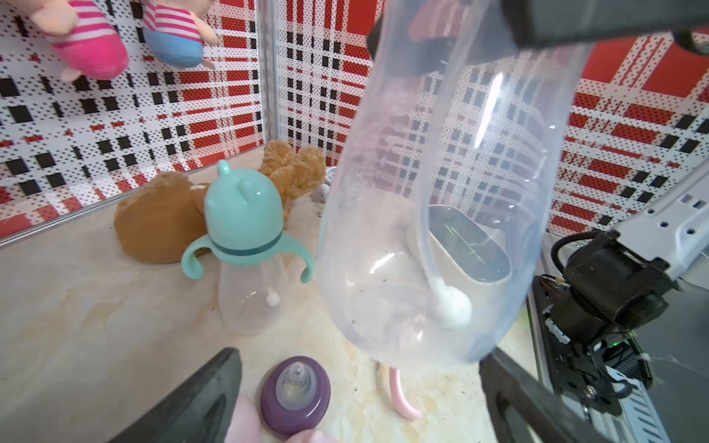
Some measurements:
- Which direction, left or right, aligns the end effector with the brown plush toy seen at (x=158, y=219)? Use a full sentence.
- The lateral correction needed for the brown plush toy seen at (x=158, y=219) is to the left.
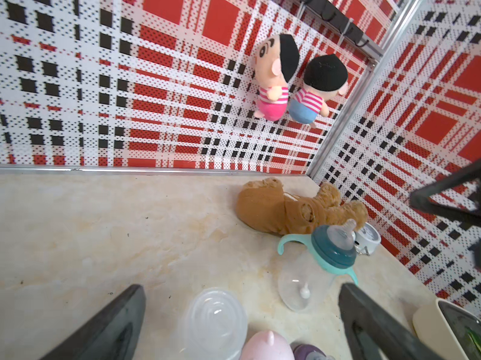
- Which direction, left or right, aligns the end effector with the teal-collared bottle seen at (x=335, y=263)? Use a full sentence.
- The lateral correction needed for the teal-collared bottle seen at (x=335, y=263) is to the right.
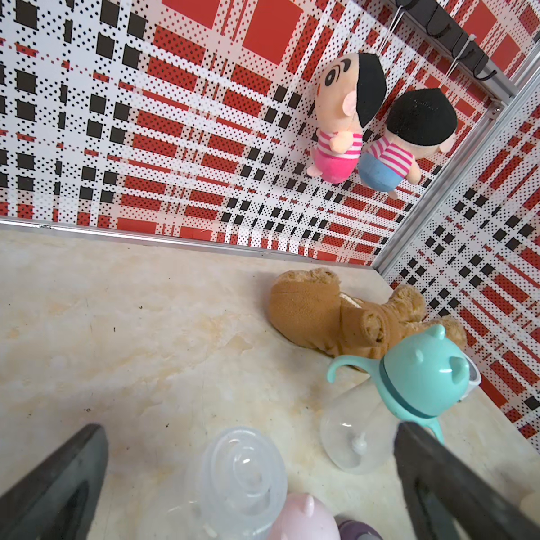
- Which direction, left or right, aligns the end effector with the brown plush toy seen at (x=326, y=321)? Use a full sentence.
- The lateral correction needed for the brown plush toy seen at (x=326, y=321) is to the right.
